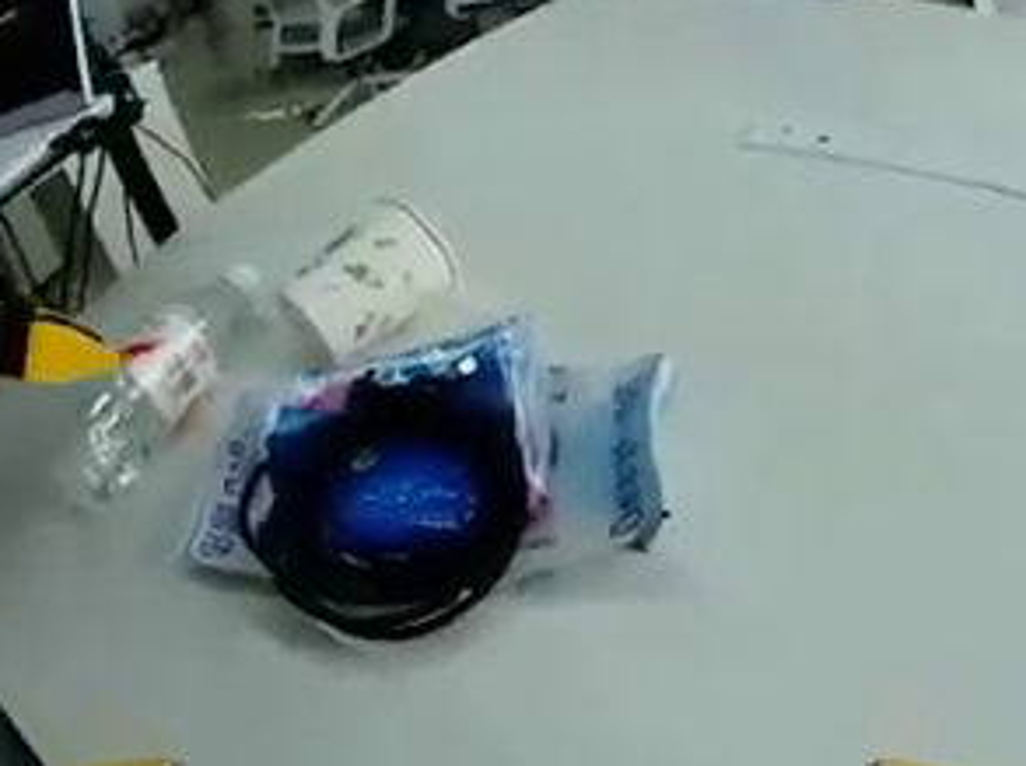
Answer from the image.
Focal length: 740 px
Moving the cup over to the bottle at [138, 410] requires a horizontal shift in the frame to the left.
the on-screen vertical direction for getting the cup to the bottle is down
